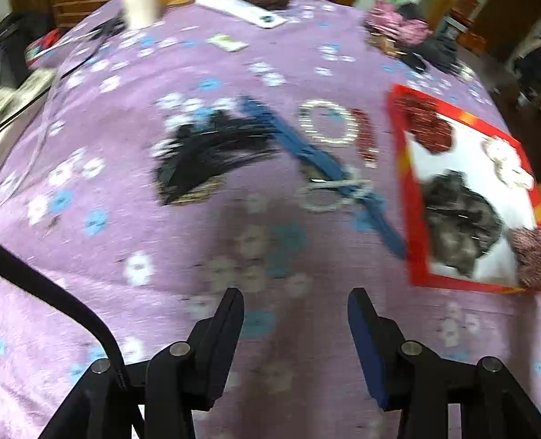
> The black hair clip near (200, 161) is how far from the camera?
About 216 millimeters.
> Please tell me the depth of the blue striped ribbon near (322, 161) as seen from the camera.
About 251 millimeters.
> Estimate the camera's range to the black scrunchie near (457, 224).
About 204 millimeters.
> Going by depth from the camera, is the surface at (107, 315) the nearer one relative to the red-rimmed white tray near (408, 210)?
Yep.
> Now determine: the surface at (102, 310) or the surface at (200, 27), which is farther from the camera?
The surface at (200, 27).
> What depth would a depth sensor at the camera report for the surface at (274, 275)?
About 209 millimeters.
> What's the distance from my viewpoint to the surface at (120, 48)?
About 312 millimeters.
